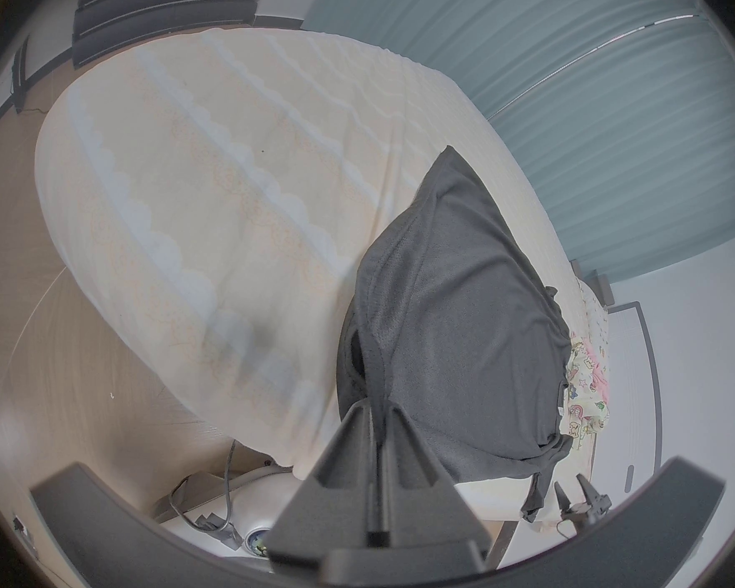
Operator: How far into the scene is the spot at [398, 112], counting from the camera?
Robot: 26.8 centimeters
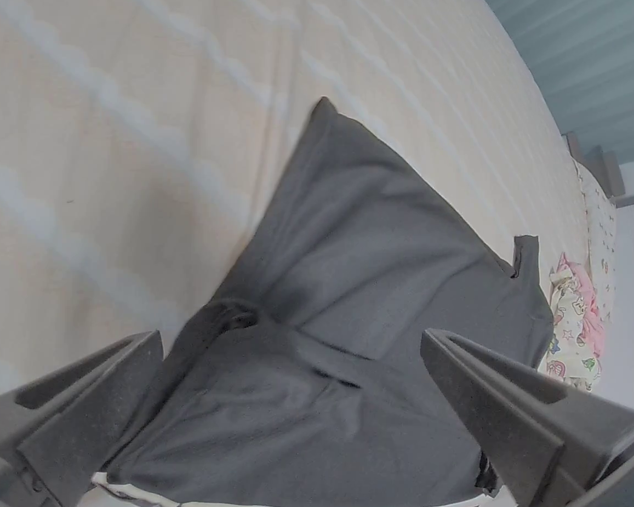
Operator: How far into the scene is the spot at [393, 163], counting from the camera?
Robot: 23.7 centimeters
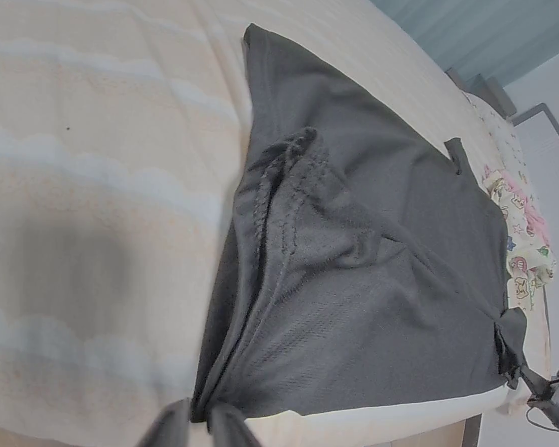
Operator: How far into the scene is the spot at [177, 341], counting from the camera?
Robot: 9.1 centimeters
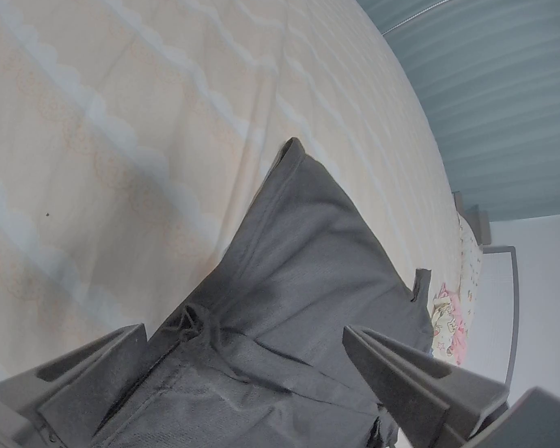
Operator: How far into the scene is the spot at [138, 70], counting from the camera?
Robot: 10.5 centimeters
